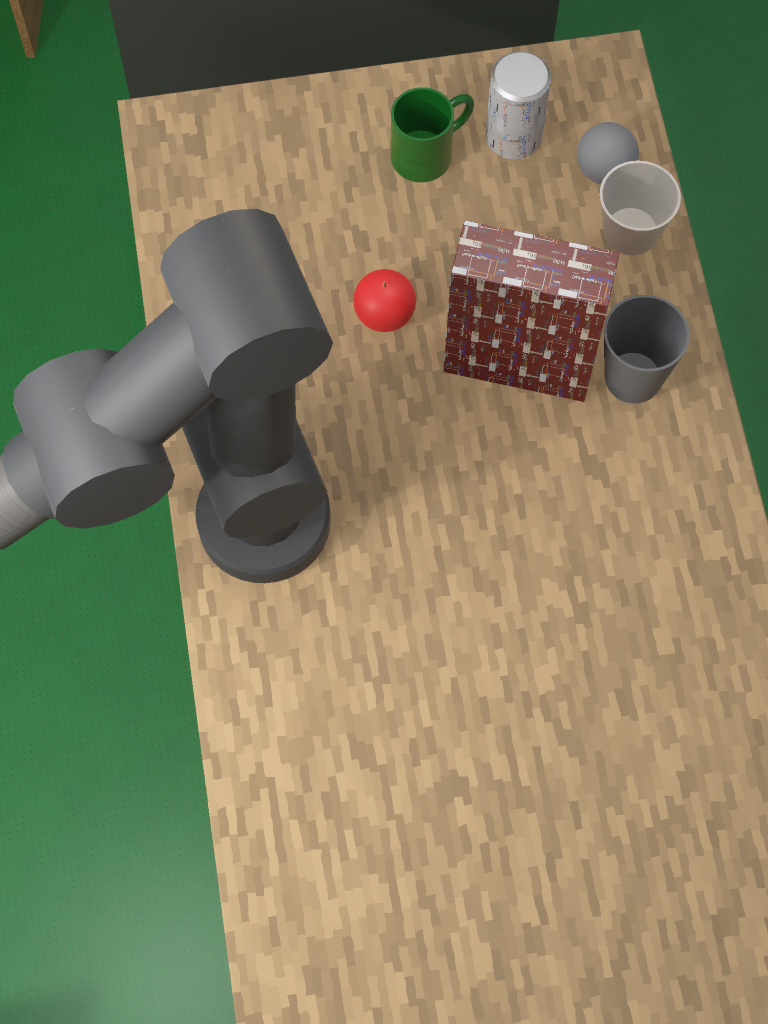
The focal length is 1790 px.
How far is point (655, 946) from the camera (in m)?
1.740
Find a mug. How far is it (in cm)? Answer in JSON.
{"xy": [425, 132], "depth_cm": 207.7}
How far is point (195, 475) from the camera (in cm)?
192.2
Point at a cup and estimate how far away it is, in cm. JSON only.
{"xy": [637, 205], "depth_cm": 203.6}
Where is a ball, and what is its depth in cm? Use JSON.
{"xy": [605, 149], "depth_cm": 199.7}
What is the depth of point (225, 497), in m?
1.699
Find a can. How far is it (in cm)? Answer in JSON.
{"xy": [517, 105], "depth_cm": 196.4}
